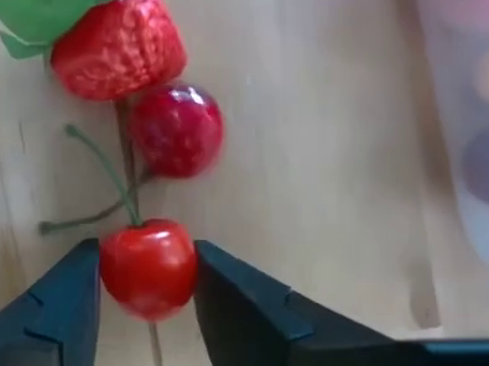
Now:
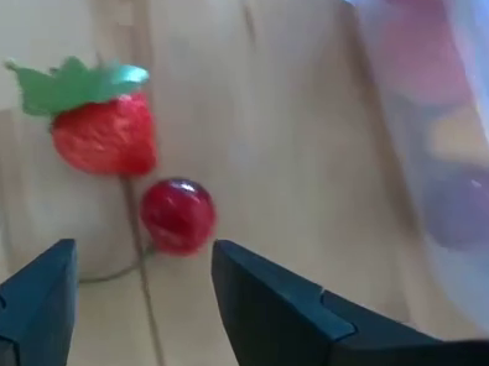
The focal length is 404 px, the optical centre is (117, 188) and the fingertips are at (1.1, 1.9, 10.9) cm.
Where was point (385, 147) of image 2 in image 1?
[423, 83]
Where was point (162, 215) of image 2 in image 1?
[160, 134]
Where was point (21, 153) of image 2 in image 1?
out of view
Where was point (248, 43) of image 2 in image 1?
out of view
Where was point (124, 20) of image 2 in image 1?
out of view
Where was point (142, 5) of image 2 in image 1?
out of view
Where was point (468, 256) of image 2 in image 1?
out of view
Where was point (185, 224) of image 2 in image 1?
[188, 144]
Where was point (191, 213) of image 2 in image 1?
[196, 131]
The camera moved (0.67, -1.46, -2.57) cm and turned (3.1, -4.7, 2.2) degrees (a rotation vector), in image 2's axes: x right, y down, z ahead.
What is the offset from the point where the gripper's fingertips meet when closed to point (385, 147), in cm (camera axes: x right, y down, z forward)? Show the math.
Match in image 1: (423, 83)
Lens distortion: small
Corrected for the turn = (423, 83) rotated by (-3.1, 4.7, -2.2) degrees = (470, 87)
Disparity in x = 470 - 385 = 85 px
Pixels from centre = 470 - 117 = 353 px
Depth = (focal length * move right - pixels from centre * move ahead) / disparity = (404 * 0.67 - 353 * (-2.57)) / 85 = (270.68 - (-907.21)) / 85 = 1177.89 / 85 = 13.9 cm
Right of the camera = (x - centre x) * depth / focal length = (385 - 117) * 13.9 / 404 = 9.2 cm
Down from the camera = (y - centre y) * depth / focal length = (147 - 188) * 13.9 / 404 = -1.4 cm
From the fingertips = (right, down, depth) - fingertips = (9.2, -1.4, 13.9) - (1.1, 1.9, 10.9) = (8.1, -3.3, 3.0) cm
Would closing now pinch that exact spot? no
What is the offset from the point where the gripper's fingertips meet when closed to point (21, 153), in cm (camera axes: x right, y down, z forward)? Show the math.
Match in image 1: out of view, so can't triangulate
Depth by eye ~ 14.1 cm
Right of the camera = (x - centre x) * depth / focal length = (21 - 117) * 14.1 / 404 = -3.4 cm
Down from the camera = (y - centre y) * depth / focal length = (153 - 188) * 14.1 / 404 = -1.2 cm
From the fingertips = (right, down, depth) - fingertips = (-3.4, -1.2, 14.1) - (1.1, 1.9, 10.9) = (-4.5, -3.1, 3.2) cm
Would closing now pinch that exact spot? no
